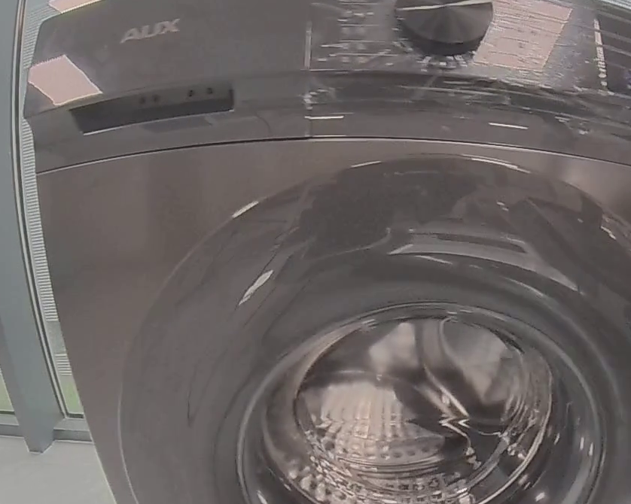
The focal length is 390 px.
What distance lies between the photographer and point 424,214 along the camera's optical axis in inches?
8.56

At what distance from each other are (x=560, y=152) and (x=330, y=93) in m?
0.15

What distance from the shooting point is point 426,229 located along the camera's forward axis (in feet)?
0.72

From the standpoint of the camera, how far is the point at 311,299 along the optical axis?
0.786 ft

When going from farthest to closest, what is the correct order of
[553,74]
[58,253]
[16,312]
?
[16,312]
[58,253]
[553,74]

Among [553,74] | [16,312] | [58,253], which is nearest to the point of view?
[553,74]

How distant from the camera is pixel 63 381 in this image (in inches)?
45.03

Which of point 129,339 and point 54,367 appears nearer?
point 129,339

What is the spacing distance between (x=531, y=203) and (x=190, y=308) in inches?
8.26

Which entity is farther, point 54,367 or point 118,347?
point 54,367

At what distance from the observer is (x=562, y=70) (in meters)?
0.21

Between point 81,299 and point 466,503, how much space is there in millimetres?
426

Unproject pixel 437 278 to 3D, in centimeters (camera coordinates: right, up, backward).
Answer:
(7.2, -1.4, -22.9)

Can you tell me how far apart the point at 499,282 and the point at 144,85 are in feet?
0.83

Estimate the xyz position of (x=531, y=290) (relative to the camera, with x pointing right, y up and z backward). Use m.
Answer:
(0.132, -0.019, -0.219)

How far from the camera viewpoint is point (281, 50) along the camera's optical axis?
0.23 m

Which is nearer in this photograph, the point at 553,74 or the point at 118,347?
the point at 553,74

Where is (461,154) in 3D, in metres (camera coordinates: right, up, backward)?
(0.086, 0.062, -0.233)

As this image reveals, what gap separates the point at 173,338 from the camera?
0.784ft

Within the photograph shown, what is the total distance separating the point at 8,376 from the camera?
98.6cm

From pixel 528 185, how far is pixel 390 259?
0.299ft

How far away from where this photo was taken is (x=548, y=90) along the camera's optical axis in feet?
0.71

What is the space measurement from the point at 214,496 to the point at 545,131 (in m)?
0.35
